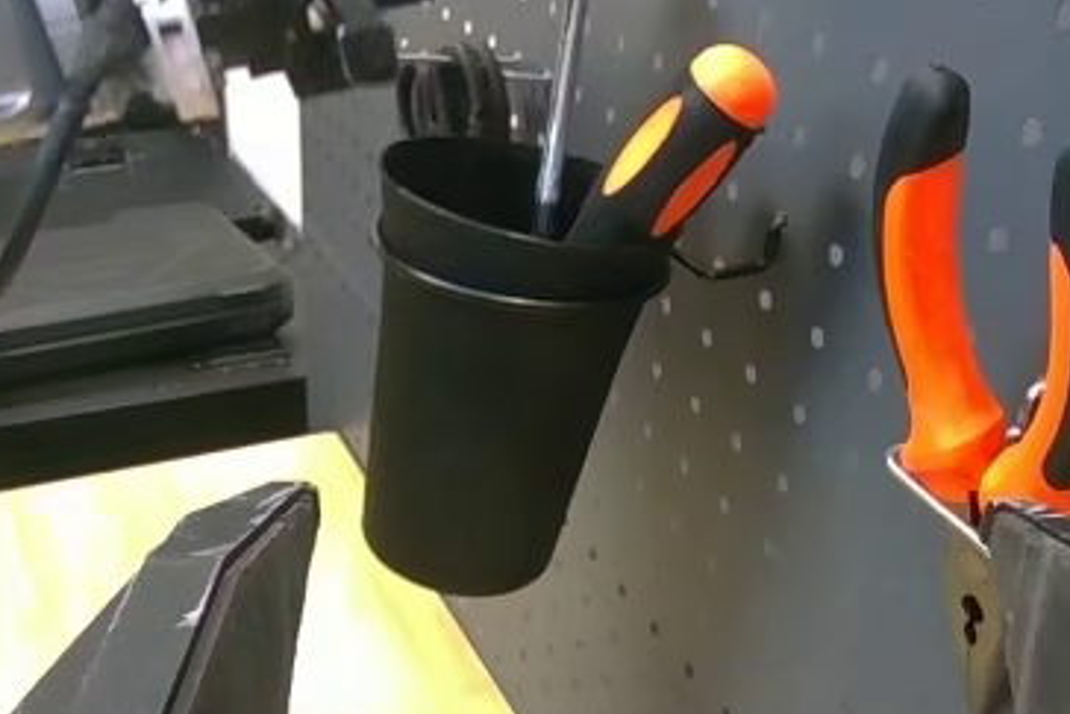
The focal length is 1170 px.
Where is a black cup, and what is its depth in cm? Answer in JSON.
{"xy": [495, 377], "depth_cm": 30.6}
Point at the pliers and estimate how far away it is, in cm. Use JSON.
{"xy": [959, 459], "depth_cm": 23.7}
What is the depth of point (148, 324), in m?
1.01
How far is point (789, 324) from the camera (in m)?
0.33
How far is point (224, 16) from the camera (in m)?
0.29
